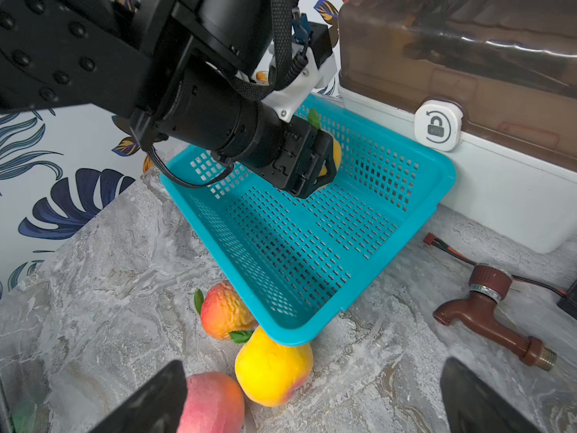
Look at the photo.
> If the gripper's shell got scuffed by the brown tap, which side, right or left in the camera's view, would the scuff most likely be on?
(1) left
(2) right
2
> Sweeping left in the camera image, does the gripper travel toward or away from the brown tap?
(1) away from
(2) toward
1
